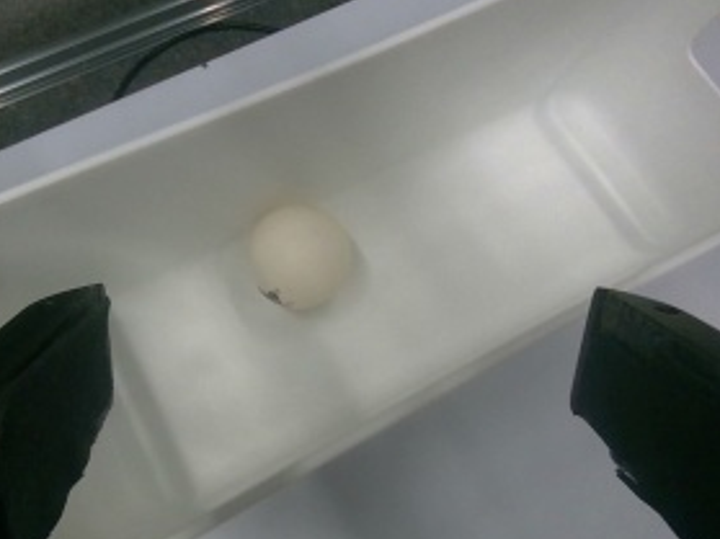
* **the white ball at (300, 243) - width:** 4.3 centimetres
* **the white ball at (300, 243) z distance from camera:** 23.7 centimetres
